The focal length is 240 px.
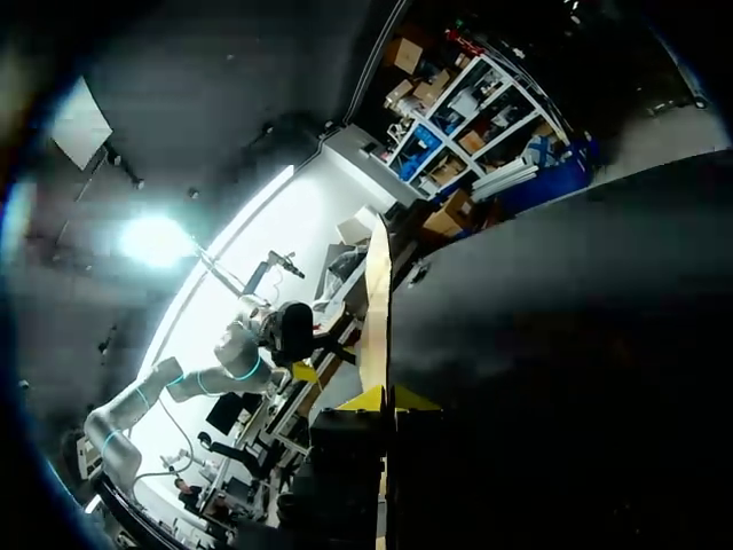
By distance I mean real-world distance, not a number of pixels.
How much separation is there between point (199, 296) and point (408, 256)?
9.590 feet

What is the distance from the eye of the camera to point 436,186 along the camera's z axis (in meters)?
3.137

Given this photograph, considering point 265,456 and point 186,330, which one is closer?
point 265,456

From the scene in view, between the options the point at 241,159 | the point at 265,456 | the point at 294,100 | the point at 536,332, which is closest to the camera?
the point at 536,332

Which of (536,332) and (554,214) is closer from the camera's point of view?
(536,332)

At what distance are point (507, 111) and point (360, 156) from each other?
2.388 meters

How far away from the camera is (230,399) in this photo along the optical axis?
2534 mm

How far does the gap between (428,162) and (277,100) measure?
2.271m

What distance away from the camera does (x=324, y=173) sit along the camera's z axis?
11.335ft

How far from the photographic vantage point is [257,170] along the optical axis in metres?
2.995

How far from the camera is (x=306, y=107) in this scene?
267.5cm

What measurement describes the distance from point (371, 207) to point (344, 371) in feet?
9.547

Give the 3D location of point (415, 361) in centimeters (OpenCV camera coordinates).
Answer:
(5.8, 12.6, 43.9)

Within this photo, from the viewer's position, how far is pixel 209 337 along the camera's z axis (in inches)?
106.25

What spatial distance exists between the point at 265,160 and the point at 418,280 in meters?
3.606

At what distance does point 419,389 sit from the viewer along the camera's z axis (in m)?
0.366

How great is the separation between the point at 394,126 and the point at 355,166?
91.3cm

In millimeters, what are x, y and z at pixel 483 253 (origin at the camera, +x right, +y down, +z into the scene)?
(223, -90, 503)

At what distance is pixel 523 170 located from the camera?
5.595 ft

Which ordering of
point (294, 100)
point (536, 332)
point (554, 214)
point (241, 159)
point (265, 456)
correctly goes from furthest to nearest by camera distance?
point (241, 159), point (294, 100), point (265, 456), point (554, 214), point (536, 332)

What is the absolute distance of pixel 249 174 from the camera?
2.952 m

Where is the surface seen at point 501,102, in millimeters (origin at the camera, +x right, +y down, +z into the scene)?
(1215, -1993, 1687)

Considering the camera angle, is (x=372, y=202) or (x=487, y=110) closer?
(x=487, y=110)
